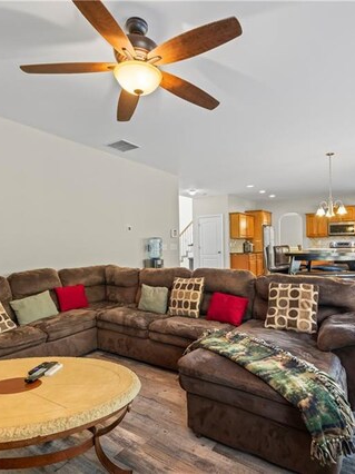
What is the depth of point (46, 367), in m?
1.73
